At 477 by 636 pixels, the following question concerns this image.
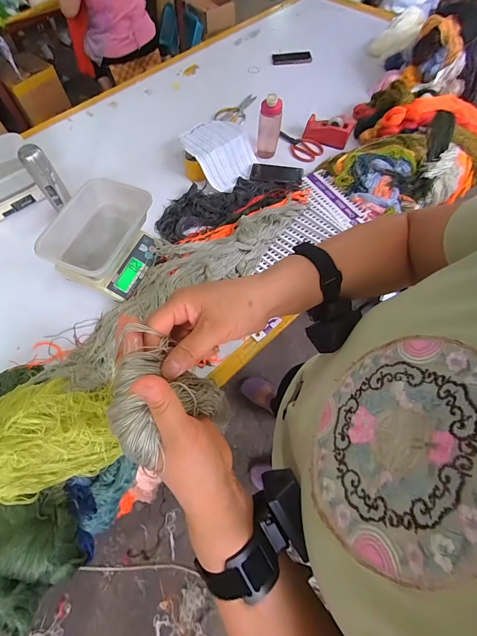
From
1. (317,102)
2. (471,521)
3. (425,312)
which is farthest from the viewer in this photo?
(317,102)

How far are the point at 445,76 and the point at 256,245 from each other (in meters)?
0.889

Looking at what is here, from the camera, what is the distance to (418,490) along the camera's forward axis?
0.663 ft

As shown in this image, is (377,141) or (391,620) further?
(377,141)

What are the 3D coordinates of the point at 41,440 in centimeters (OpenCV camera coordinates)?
(-35.3, 21.2, 54.5)

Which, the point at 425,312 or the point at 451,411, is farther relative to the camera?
the point at 425,312

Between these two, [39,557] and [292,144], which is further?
[292,144]

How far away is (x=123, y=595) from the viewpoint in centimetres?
106.8

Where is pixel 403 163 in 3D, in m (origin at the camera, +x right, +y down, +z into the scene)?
(0.491, -0.476, 0.939)

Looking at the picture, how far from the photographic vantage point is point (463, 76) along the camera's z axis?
1005 millimetres

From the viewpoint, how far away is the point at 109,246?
78.3 cm

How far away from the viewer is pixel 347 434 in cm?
25.5

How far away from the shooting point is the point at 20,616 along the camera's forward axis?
48.9 cm

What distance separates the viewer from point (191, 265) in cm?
77.6

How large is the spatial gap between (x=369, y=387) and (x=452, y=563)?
104mm

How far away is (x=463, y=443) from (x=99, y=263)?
2.540ft

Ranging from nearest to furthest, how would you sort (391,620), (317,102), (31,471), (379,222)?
(391,620) → (379,222) → (31,471) → (317,102)

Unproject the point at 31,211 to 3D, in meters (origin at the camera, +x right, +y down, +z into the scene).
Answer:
(-0.702, -0.363, 0.944)

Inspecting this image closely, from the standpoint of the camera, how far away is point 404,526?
0.203 meters

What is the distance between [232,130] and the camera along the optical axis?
983mm

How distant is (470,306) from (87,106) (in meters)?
1.513

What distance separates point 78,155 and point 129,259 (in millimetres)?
819

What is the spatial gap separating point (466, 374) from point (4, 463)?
64.3 centimetres
